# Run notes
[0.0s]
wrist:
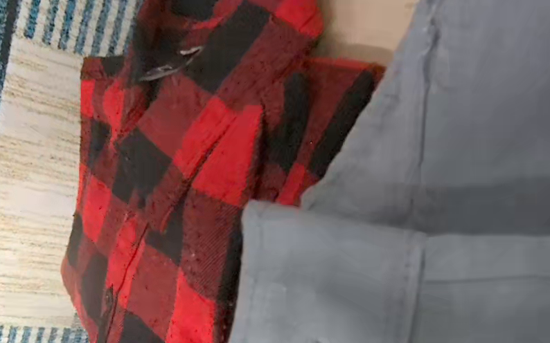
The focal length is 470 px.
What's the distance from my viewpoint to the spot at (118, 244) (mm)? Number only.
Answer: 261
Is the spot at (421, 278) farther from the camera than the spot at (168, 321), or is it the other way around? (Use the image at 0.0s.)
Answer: spot at (168, 321)
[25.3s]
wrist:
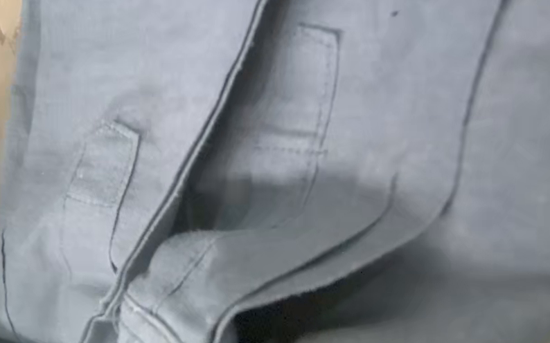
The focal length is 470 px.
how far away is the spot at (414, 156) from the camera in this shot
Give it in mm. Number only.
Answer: 109
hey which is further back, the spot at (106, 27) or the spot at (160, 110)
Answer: spot at (106, 27)
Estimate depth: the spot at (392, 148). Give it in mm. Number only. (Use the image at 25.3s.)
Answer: 113
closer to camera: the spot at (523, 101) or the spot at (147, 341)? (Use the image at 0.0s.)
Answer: spot at (523, 101)
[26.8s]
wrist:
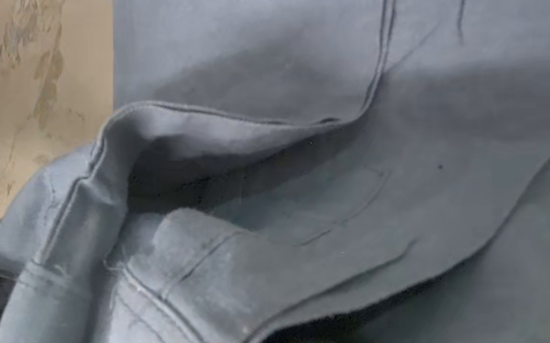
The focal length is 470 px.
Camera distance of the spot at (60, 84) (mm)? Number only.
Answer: 328
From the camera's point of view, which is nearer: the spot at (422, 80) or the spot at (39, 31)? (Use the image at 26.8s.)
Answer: spot at (422, 80)
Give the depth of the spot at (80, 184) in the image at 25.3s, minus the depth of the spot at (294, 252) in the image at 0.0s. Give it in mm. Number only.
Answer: 53
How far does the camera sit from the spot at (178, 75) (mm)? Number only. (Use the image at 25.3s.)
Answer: 166
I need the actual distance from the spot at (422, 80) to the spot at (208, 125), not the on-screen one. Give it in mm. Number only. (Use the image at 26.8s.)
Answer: 67
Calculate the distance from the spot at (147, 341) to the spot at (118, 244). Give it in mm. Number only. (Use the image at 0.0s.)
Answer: 62
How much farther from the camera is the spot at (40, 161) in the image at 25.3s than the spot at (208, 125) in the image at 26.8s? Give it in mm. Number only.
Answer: 77
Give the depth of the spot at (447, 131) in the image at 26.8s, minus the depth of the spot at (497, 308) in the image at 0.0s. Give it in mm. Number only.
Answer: 37
